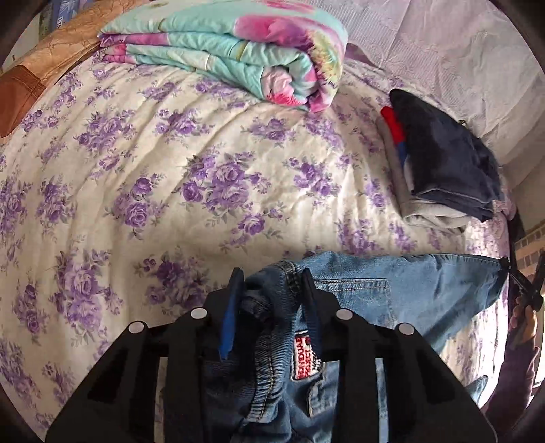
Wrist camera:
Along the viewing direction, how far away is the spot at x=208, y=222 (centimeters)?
I'd say 16.4 cm.
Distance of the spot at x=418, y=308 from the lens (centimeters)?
Approximately 19.7 cm.
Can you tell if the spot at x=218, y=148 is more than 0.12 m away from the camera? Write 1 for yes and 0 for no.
1
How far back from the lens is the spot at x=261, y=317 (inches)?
The spot at x=261, y=317 sits about 4.3 in away.
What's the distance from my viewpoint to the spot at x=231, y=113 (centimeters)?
It's 21.7 cm away.
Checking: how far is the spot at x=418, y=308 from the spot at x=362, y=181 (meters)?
0.180 m or so.
